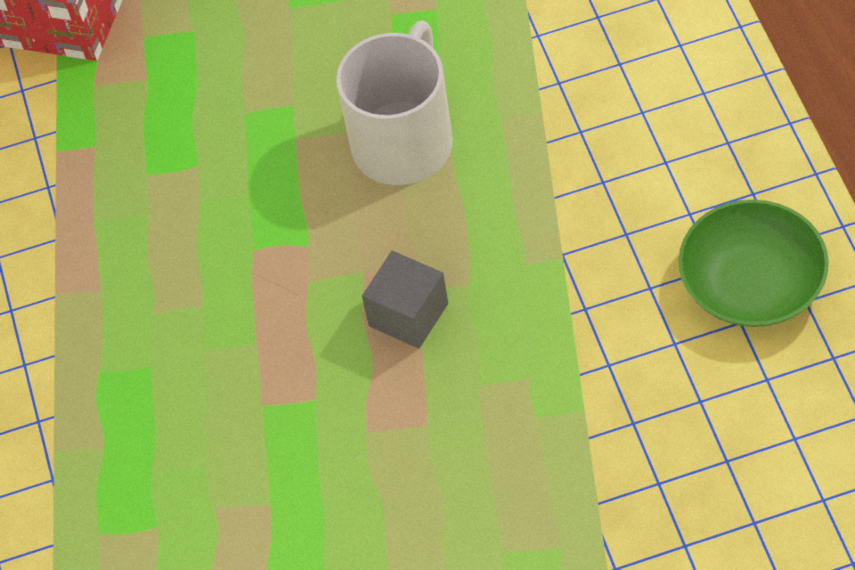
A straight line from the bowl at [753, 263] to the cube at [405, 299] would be 0.27 m long.
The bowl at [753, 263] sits 1.64 m from the camera.
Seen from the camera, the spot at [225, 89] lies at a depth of 1.78 m.
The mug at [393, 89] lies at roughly 1.74 m from the camera.
